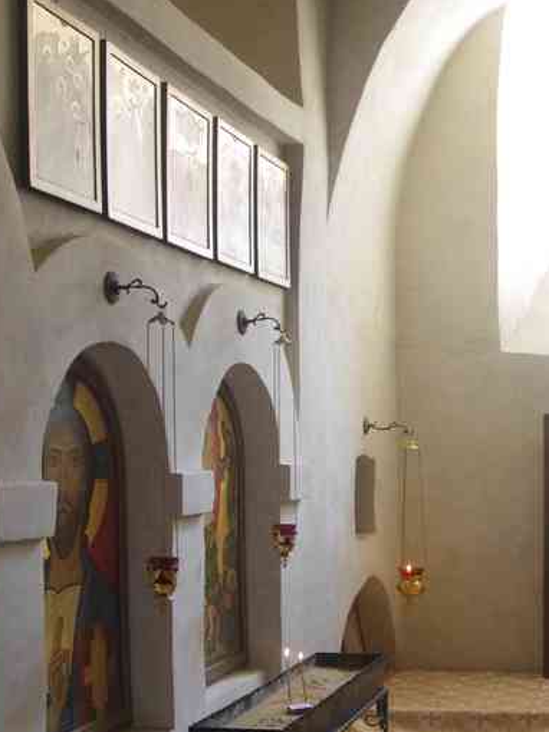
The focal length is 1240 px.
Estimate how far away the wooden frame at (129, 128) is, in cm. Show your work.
Edges: (130, 58), (134, 231)
Physical span ~ 39.5 cm
Apparent span = sqrt((134 - 130)**2 + (231 - 58)**2) = 173 px
Depth = focal length * physical span / apparent span = 1240 * 39.5 / 173 = 283.1 cm
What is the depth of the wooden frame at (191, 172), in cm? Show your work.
Edges: (188, 98), (188, 252)
Physical span ~ 39.0 cm
Apparent span = 252 - 98 = 154 px
Depth = focal length * physical span / apparent span = 1240 * 39.0 / 154 = 314.0 cm
